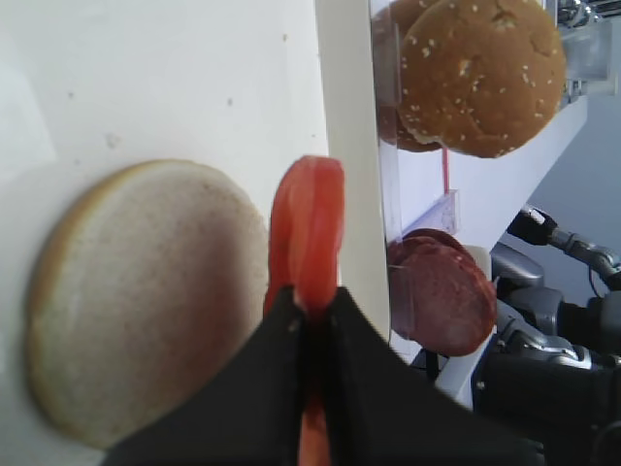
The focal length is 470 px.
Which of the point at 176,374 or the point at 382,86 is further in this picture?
the point at 382,86

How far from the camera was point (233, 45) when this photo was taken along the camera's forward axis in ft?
0.590

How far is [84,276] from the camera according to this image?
0.399 feet

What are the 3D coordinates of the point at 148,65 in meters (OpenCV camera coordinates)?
(-0.051, -0.045, 0.149)

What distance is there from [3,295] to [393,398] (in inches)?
3.95

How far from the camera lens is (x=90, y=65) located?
13.4cm

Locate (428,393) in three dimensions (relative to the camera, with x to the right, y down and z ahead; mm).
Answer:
(17, 27, 70)

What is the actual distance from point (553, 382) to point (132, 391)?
0.383 metres

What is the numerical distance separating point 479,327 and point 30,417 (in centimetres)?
20.4

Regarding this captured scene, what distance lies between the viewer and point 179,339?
0.148 metres

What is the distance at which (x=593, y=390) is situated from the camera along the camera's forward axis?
0.390m

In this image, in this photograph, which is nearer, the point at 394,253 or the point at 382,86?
the point at 382,86

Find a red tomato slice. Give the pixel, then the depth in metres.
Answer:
(309, 228), 0.105 metres

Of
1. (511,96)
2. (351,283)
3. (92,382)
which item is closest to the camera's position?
(92,382)

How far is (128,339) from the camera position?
0.436ft

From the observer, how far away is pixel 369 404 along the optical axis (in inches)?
2.62

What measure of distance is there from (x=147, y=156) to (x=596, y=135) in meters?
1.682

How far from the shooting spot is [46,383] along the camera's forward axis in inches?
4.72
